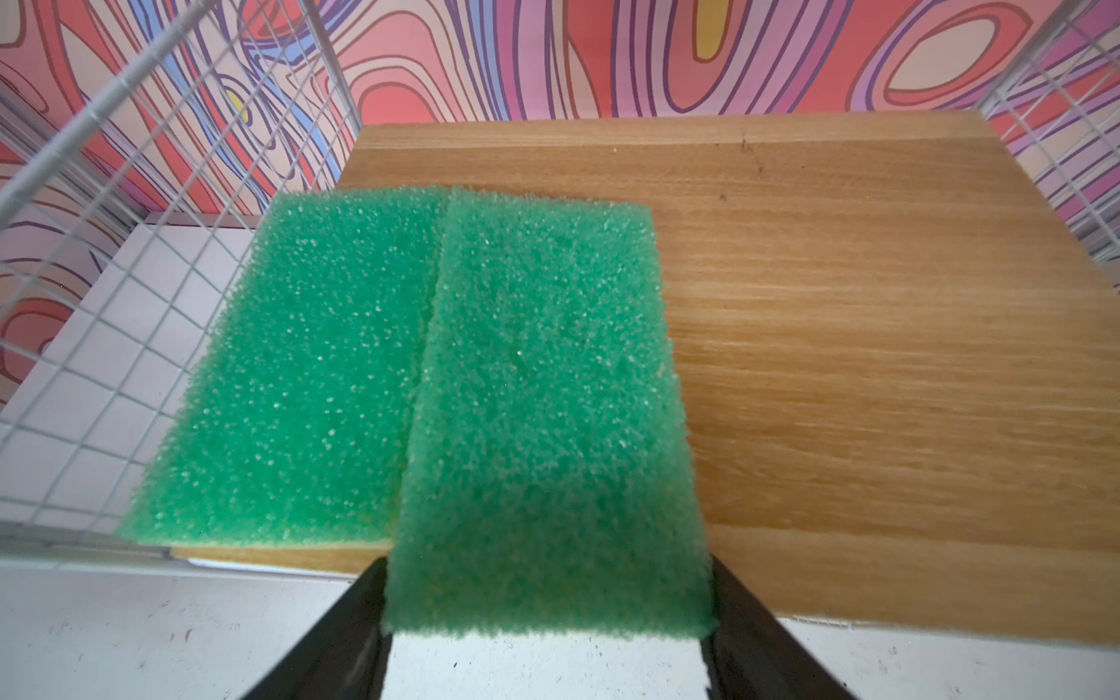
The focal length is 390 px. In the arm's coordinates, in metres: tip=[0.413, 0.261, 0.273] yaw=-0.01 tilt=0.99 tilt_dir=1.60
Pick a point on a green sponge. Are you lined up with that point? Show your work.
Green sponge: at (546, 394)
Spot straight below the gripper: (535, 573)
Error right in the image ≈ 0.005 m
Error up in the image ≈ 0.037 m
Image right, in the arm's axes = (cos(yaw), sin(yaw)) = (cos(-0.01), sin(-0.01)) = (1.000, -0.010)
Image up, in the arm's axes = (-sin(yaw), cos(yaw)) = (0.010, 1.000)
Move = error right · image right + error up · image up = 0.005 · (1.000, -0.010) + 0.037 · (0.010, 1.000) = (0.005, 0.037) m
New position = tip + move = (0.413, 0.261) + (0.005, 0.037) = (0.418, 0.298) m
Length of the move = √(0.005² + 0.037²) = 0.037 m
Lined up (within 0.02 m)? 0.037 ≥ 0.02, so no
